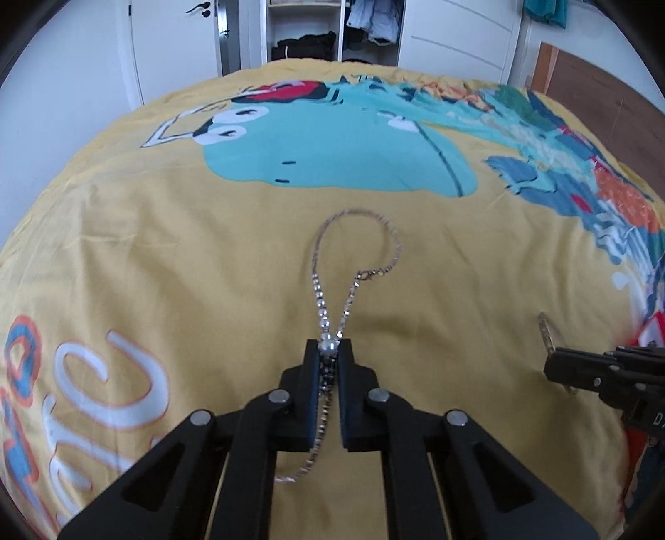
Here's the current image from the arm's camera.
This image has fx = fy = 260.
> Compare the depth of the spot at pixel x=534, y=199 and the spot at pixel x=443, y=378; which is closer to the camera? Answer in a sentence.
Weighing the spot at pixel x=534, y=199 against the spot at pixel x=443, y=378 for camera distance, the nearer is the spot at pixel x=443, y=378.
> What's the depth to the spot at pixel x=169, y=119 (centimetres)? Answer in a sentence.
The spot at pixel x=169, y=119 lies at roughly 35.7 cm from the camera.
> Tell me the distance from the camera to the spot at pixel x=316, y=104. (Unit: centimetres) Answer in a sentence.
The distance from the camera to the spot at pixel x=316, y=104 is 34.4 cm.
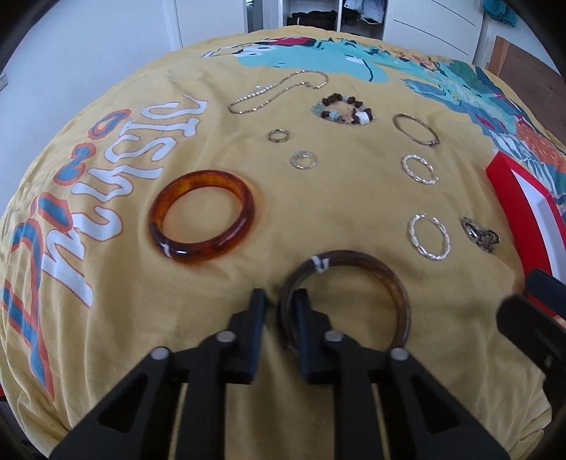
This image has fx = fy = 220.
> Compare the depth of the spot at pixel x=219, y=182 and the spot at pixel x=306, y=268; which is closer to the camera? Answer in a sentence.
Weighing the spot at pixel x=219, y=182 against the spot at pixel x=306, y=268 for camera distance, the nearer is the spot at pixel x=306, y=268.
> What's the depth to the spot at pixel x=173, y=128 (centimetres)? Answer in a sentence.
The spot at pixel x=173, y=128 lies at roughly 20.1 cm from the camera.
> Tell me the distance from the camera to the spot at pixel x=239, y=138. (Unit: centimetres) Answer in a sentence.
The distance from the camera to the spot at pixel x=239, y=138 is 18.9 cm.
